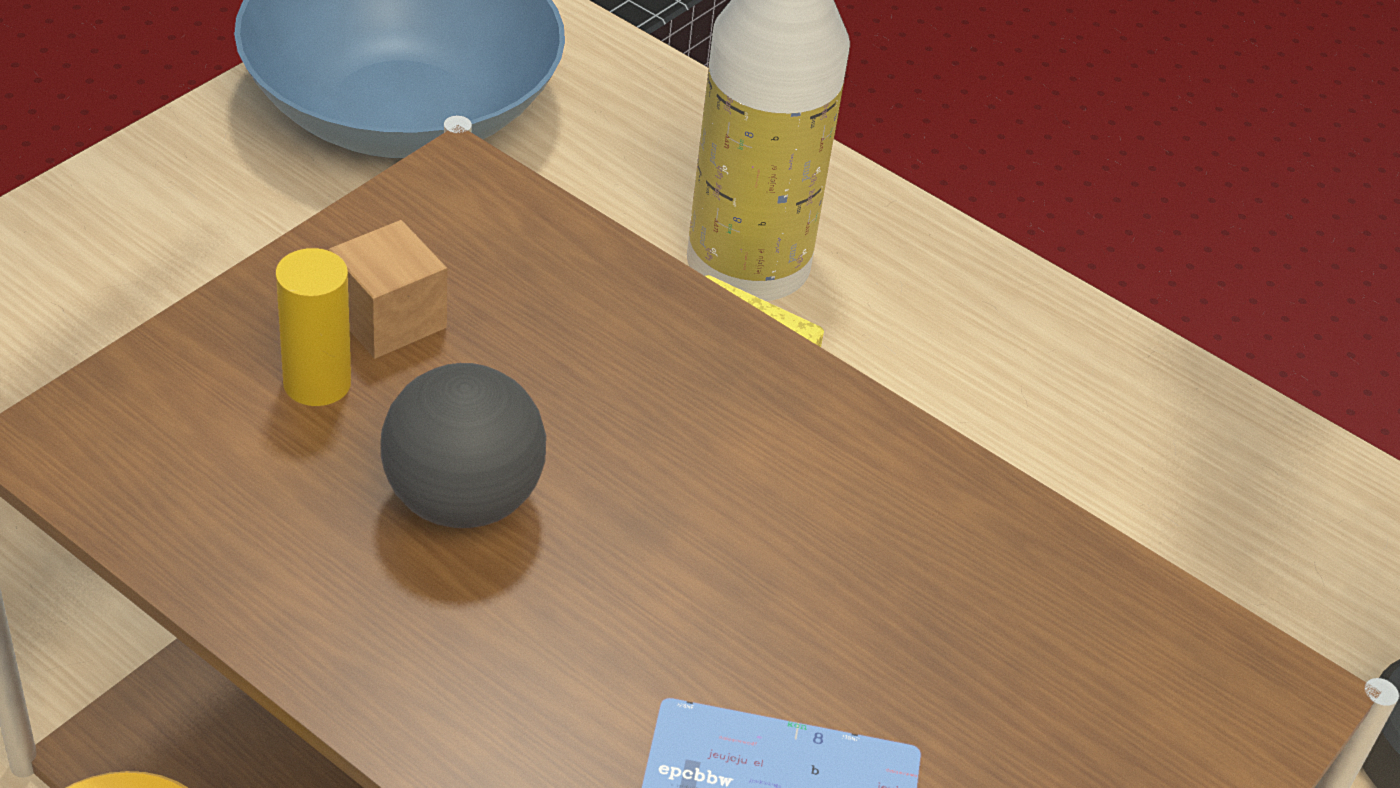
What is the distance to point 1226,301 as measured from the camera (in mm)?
2462

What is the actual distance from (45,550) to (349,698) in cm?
33.6

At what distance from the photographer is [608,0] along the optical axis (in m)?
2.318

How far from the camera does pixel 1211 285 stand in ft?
8.133

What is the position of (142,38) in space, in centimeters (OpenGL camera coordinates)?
(-68.7, 43.8, -261.9)

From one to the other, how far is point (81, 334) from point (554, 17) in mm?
322

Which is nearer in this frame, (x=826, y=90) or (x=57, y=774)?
(x=57, y=774)

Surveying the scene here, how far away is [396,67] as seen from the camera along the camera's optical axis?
123.3 cm

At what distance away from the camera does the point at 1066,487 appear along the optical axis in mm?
1053

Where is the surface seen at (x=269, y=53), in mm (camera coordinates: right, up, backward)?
(-241, 191, -1191)

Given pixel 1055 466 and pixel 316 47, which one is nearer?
pixel 1055 466

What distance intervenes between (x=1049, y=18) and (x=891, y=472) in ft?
7.071

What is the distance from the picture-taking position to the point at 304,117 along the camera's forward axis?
1.124 meters

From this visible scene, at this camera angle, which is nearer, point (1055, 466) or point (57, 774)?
point (57, 774)

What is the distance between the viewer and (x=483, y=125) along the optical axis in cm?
113.4

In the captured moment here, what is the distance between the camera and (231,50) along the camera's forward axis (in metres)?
2.619

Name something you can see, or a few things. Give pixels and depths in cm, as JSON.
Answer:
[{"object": "bowl", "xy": [399, 65], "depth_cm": 123.5}, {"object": "block", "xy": [393, 288], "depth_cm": 77.7}]

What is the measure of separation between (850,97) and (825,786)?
6.747ft
